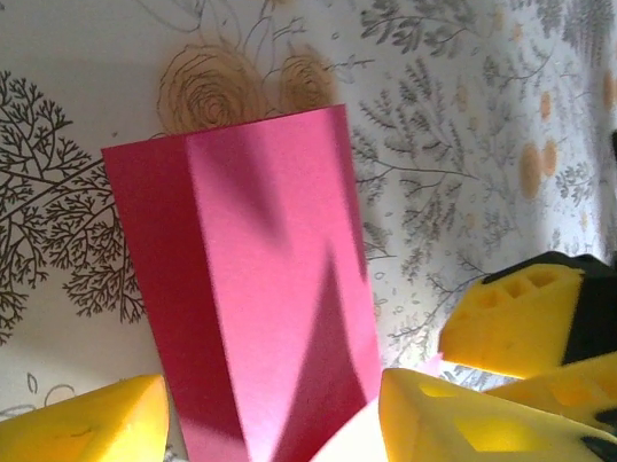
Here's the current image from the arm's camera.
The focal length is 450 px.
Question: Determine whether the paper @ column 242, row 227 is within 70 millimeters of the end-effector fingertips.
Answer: yes

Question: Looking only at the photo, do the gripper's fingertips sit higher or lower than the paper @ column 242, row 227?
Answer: lower

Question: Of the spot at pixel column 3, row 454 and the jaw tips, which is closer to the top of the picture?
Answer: the jaw tips

